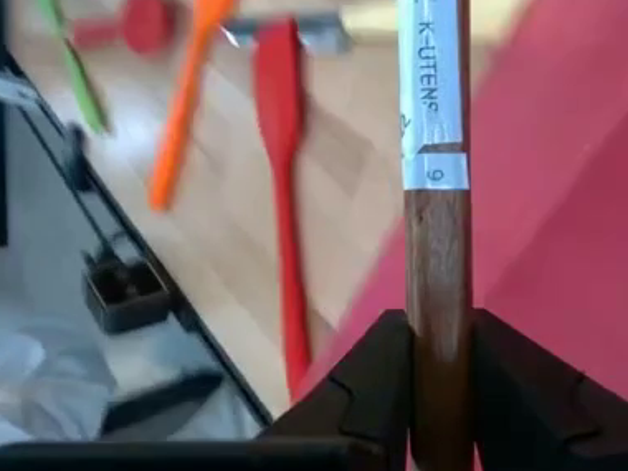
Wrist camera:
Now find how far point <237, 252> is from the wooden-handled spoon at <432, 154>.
That's roughly 27.8cm.
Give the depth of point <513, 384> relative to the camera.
Somewhere near 7.0cm.
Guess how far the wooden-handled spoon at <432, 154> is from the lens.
Approximately 8.4cm.
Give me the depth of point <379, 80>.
It's roughly 23.3cm from the lens.
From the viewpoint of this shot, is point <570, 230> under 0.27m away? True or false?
true
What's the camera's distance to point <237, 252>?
The depth is 35.3cm.
